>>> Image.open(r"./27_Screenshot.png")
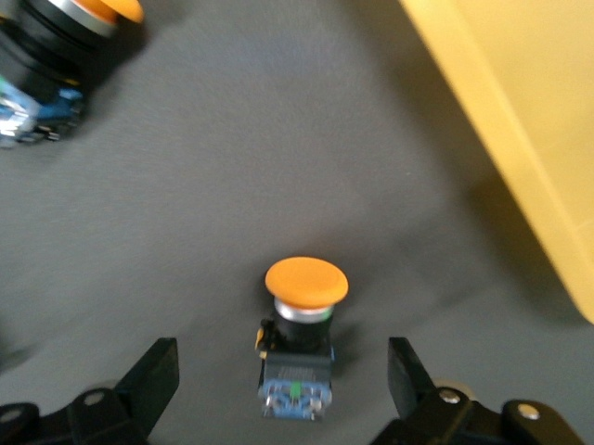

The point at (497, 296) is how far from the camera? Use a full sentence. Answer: The distance between the lens and the point at (497, 296) is 20.0 cm.
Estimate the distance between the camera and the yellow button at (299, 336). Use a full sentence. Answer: The scene depth at the yellow button at (299, 336) is 17.0 cm.
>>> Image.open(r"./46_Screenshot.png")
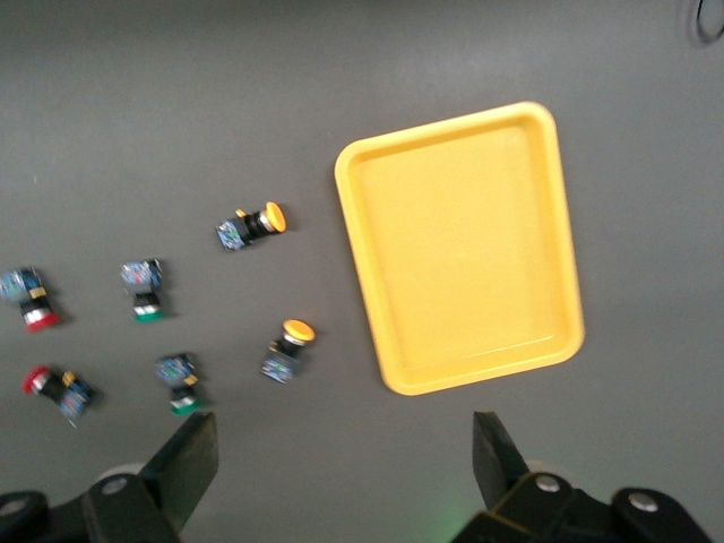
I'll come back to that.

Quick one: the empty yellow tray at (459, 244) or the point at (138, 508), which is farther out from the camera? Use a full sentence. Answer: Of the point at (138, 508) and the empty yellow tray at (459, 244), the one with the larger depth is the empty yellow tray at (459, 244).
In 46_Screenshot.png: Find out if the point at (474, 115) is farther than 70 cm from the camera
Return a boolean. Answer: false
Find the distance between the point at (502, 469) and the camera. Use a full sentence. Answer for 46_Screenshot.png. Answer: Seen from the camera, the point at (502, 469) lies at a depth of 11.4 cm.
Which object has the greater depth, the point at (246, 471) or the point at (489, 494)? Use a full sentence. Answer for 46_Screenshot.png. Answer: Between the point at (489, 494) and the point at (246, 471), the one that lies farther from the camera is the point at (246, 471).
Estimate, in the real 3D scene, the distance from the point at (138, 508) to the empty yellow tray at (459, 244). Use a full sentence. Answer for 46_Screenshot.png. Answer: The point at (138, 508) and the empty yellow tray at (459, 244) sit about 50.9 cm from each other.
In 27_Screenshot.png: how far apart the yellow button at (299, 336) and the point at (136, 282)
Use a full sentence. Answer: Measured in 3D, the distance from the yellow button at (299, 336) to the point at (136, 282) is 9.3 cm.
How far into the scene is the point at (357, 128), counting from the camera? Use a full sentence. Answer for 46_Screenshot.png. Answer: The point at (357, 128) has a depth from the camera of 53.8 cm.
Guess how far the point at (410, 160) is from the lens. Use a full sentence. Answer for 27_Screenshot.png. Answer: Seen from the camera, the point at (410, 160) lies at a depth of 17.8 cm.
